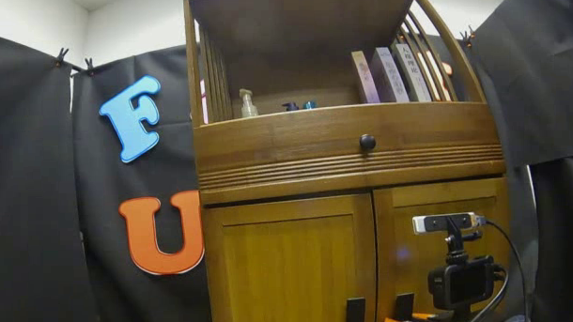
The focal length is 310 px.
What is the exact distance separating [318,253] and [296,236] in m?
0.045

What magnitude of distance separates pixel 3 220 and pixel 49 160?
27.8cm

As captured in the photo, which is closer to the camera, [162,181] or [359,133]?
[359,133]

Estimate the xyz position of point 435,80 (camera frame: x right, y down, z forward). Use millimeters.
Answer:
(369, -236, 651)

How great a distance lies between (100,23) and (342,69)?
148.9 cm

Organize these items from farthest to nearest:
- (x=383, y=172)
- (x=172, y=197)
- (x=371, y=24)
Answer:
1. (x=172, y=197)
2. (x=371, y=24)
3. (x=383, y=172)

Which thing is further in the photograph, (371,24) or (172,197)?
(172,197)

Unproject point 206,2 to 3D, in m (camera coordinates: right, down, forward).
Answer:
(-0.158, -0.437, 0.605)

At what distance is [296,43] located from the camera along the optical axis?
2.635ft

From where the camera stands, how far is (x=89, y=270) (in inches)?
30.89

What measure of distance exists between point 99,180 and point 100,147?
0.136 m

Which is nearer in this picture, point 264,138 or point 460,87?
point 264,138

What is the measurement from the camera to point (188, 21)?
0.550m

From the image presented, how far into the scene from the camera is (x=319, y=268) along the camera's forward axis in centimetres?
42.6

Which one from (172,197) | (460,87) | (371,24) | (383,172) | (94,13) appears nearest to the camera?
(383,172)

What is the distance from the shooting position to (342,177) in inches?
17.62

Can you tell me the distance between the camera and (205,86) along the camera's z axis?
21.70 inches

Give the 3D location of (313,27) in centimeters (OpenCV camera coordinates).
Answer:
(9.0, -41.0, 74.2)

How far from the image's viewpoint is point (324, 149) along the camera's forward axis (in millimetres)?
460

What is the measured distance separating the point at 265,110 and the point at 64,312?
35.66 inches

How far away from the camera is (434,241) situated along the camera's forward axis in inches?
17.03

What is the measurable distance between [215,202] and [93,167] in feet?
2.210

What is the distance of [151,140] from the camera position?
92.3 cm
